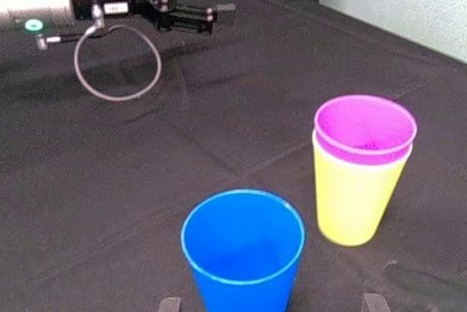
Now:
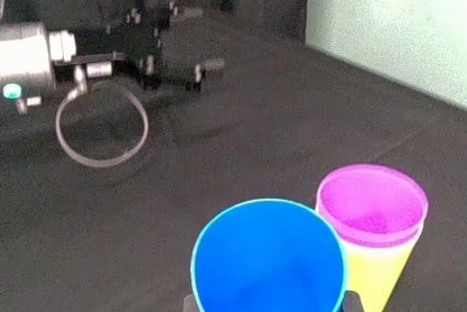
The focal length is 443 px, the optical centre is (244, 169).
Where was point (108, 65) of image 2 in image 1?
[124, 4]
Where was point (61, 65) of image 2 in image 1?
[80, 0]
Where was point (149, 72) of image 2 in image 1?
[163, 11]
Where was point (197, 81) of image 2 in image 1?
[209, 22]
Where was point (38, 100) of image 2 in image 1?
[58, 38]
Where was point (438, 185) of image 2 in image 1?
[437, 132]
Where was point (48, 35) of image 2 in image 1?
out of view
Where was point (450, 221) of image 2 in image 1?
[445, 163]
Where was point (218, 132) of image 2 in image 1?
[229, 80]
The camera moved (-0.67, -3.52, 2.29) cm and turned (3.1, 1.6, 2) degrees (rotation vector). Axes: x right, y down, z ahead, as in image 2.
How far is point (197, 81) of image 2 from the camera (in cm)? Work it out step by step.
In image 1: (209, 22)
Lens distortion: small
Corrected for the turn = (209, 22) rotated by (-3.1, -1.6, -2) degrees = (193, 49)
Parallax in y = 49 - 81 = -32 px
Pixels from centre = 49 - 169 = -120 px
Depth = (focal length · move down - pixels from centre · move ahead) / parallax = (443 · (-3.52) - (-120) · 2.29) / (-32) = (-1559.36 - (-274.8)) / (-32) = -1284.56 / (-32) = 40.1 cm
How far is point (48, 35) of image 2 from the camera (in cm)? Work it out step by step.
In image 1: out of view, so can't triangulate
Depth ≈ 38.4 cm
